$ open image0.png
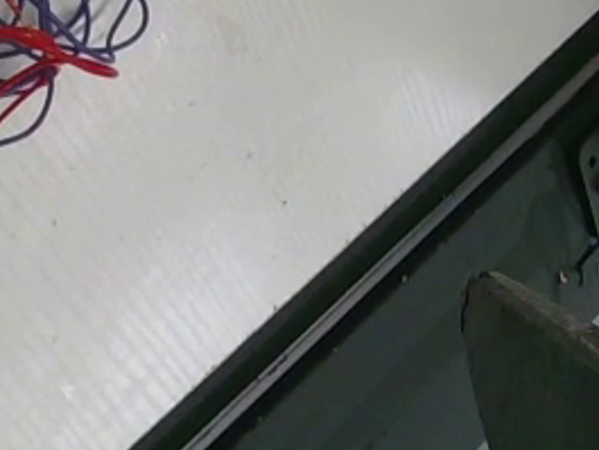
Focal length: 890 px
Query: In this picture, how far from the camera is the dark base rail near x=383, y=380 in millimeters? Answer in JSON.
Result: {"result_mm": 437}
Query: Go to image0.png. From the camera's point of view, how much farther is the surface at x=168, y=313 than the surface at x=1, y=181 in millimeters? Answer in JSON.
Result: {"result_mm": 61}
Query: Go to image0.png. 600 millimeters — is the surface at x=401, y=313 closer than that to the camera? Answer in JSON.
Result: {"result": true}
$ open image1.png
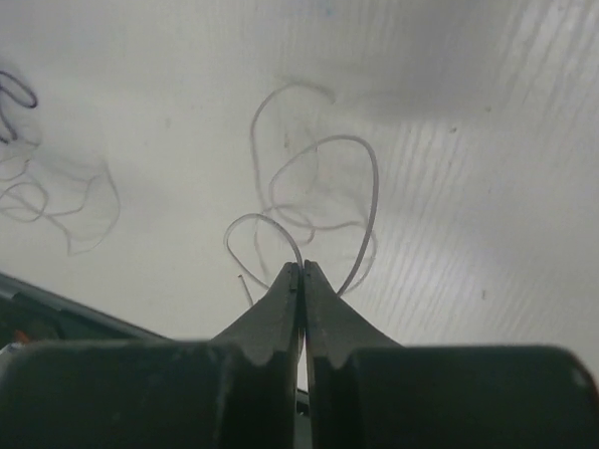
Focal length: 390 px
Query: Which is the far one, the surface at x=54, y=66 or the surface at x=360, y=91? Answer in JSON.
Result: {"result": "surface at x=54, y=66"}
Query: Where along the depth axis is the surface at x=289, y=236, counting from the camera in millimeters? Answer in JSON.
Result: {"result_mm": 249}
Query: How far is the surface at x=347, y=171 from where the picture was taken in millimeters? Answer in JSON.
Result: {"result_mm": 209}
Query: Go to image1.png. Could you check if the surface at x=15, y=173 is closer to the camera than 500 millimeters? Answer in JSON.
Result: {"result": true}
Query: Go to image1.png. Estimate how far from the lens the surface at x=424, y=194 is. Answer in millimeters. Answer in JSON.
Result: {"result_mm": 200}
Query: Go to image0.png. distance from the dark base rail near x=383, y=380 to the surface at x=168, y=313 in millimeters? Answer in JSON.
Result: {"result_mm": 133}
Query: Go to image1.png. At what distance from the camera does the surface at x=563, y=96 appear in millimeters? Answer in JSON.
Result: {"result_mm": 155}
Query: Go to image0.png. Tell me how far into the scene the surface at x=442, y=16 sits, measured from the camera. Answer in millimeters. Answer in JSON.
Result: {"result_mm": 399}
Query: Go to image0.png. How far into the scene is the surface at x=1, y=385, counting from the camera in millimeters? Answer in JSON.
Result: {"result_mm": 310}
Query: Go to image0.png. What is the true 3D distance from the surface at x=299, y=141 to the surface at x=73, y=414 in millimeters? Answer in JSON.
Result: {"result_mm": 141}
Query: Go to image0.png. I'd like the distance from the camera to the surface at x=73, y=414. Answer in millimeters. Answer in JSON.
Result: {"result_mm": 334}
